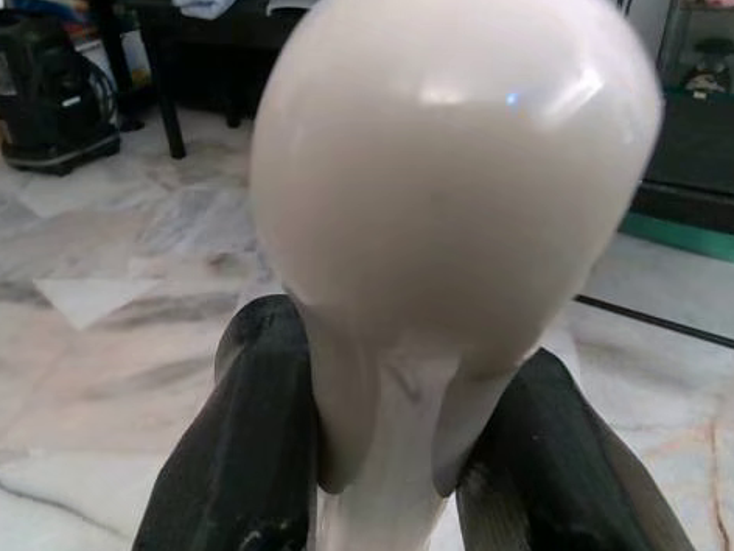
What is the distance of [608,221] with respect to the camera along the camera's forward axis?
0.210ft

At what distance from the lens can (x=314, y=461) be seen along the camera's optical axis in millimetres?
65

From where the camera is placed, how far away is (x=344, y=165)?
61 mm

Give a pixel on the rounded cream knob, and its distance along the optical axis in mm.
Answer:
[454, 176], 59 mm

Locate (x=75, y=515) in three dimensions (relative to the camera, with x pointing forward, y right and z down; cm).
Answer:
(86.4, -41.1, 33.9)

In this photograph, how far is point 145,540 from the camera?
59mm

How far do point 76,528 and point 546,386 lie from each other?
946mm

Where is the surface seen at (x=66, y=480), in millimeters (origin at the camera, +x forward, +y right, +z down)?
(913, -448, 304)

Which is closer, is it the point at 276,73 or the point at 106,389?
the point at 276,73

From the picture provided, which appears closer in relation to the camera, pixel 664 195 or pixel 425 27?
pixel 425 27

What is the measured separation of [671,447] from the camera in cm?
94.1

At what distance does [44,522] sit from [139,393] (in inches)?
10.04

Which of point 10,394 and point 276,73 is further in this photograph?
point 10,394

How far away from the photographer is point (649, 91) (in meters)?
0.064

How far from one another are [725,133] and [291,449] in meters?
0.973

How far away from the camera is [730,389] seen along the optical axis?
1.030 metres

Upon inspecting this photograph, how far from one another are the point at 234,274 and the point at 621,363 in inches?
30.16

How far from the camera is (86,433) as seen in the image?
984 mm
